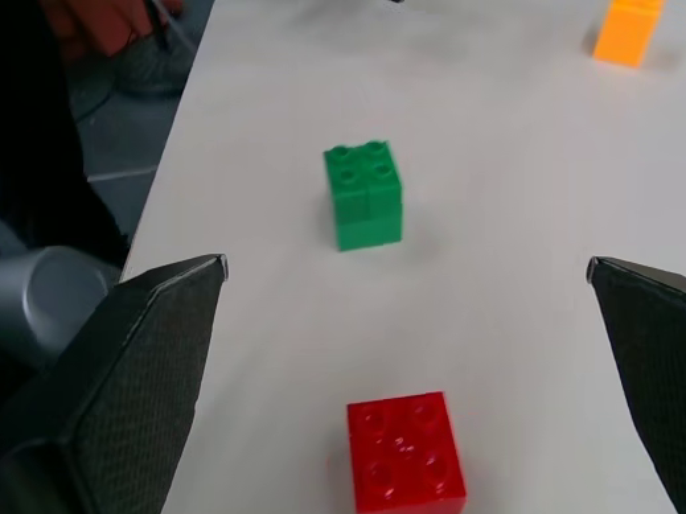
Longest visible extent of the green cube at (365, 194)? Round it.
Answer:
2 inches
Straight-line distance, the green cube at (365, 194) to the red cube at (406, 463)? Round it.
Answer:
4 inches
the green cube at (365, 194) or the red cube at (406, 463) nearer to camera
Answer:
The red cube
